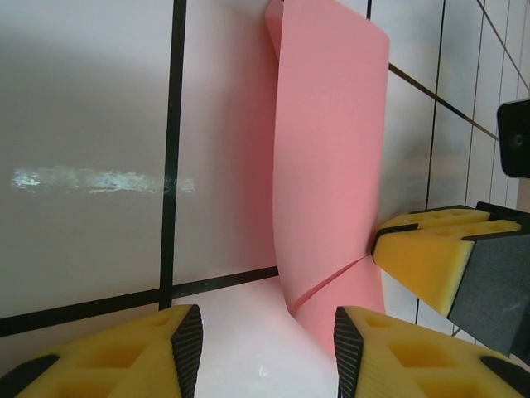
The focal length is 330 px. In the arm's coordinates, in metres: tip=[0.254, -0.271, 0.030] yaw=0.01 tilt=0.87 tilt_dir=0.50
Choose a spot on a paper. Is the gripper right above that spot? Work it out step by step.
Paper: at (334, 53)
Spot straight below the gripper: (223, 301)
Error right in the picture ≈ 0.045 m
Error up in the picture ≈ 0.088 m
Picture right, in the arm's axes = (cos(yaw), sin(yaw)) = (cos(0.01), sin(0.01)) = (1.000, 0.010)
Picture up, in the arm's axes = (-sin(yaw), cos(yaw)) = (-0.010, 1.000)
Move = error right * picture right + error up * picture up = 0.045 * (1.000, 0.010) + 0.088 * (-0.010, 1.000) = (0.044, 0.088) m
New position = tip + move = (0.254, -0.271) + (0.044, 0.088) = (0.298, -0.183) m
Length of the move = sqrt(0.044^2 + 0.088^2) = 0.098 m
Lined up (within 0.02 m)? 0.098 >= 0.02, so no
